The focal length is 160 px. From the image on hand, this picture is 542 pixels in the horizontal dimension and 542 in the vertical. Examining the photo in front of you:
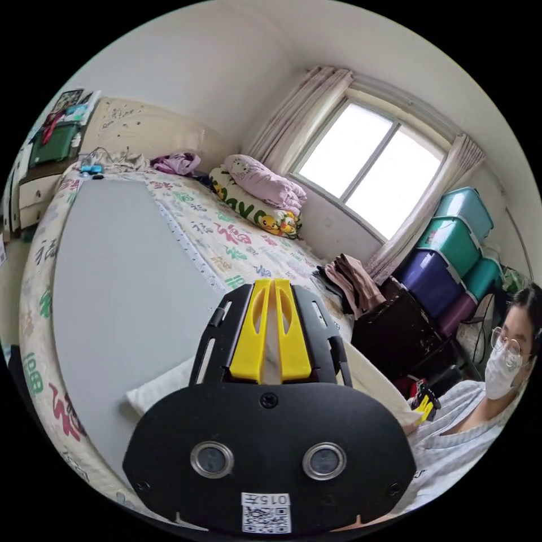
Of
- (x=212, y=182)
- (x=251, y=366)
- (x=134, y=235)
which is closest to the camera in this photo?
(x=251, y=366)

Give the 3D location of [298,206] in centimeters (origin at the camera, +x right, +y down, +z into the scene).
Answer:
(22.2, -59.8, 129.2)

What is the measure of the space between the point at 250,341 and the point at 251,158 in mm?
1593

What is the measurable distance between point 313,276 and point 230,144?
78.01 inches

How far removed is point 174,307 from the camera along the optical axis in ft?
1.04

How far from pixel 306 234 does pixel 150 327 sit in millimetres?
1573

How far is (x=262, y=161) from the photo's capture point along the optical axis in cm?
156.3

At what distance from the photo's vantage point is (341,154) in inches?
55.58

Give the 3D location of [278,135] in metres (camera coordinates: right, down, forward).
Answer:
(0.059, -1.593, 1.374)

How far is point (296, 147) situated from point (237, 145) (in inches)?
33.99

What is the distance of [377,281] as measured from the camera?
1.15 meters

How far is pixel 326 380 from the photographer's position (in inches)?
2.18

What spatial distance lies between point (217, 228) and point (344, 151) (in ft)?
5.71

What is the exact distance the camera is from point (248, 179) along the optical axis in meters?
1.13

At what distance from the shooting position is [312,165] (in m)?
1.61

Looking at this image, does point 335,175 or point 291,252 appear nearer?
point 291,252

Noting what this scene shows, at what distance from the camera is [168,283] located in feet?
1.17

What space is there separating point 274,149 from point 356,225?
1.23m

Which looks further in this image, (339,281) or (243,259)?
(339,281)

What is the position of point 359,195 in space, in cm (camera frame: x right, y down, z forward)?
(94.3, -87.3, 143.3)

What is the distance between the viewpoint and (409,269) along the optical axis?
0.94 meters

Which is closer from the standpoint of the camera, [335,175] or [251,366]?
[251,366]

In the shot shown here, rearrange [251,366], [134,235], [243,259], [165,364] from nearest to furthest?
[251,366], [165,364], [134,235], [243,259]
